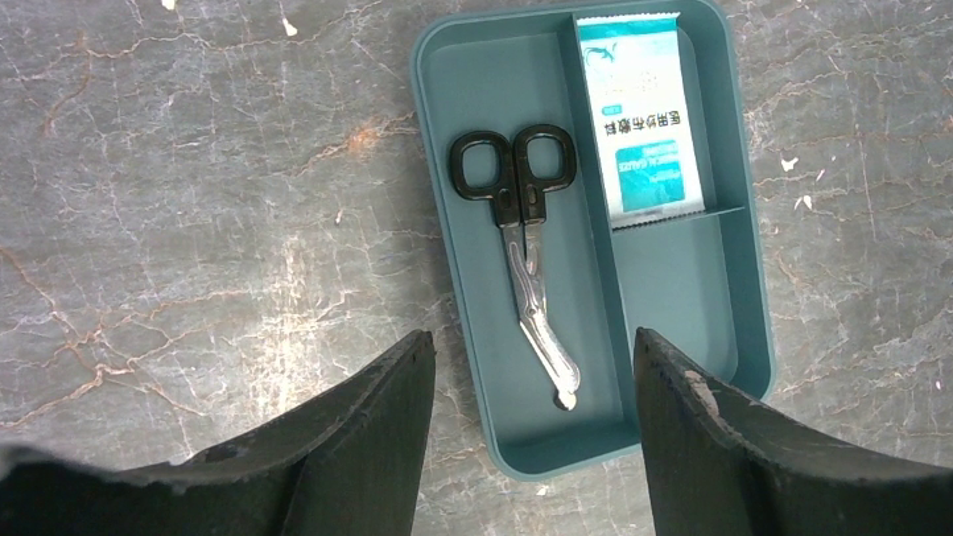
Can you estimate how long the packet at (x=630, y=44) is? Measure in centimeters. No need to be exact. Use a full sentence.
End to end, the packet at (x=630, y=44) spans about 10 centimetres.

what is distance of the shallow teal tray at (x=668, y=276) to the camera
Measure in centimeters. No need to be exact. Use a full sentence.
The distance between the lens and the shallow teal tray at (x=668, y=276) is 31 centimetres.

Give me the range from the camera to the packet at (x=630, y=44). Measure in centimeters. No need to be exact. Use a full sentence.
The distance from the camera to the packet at (x=630, y=44) is 28 centimetres.

